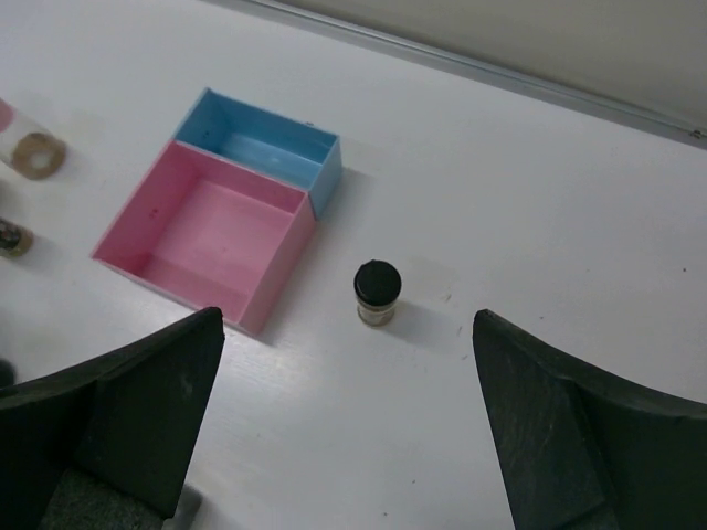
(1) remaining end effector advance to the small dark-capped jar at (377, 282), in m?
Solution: 0.142 m
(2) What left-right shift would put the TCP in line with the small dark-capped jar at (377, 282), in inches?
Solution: 0.7 in to the right
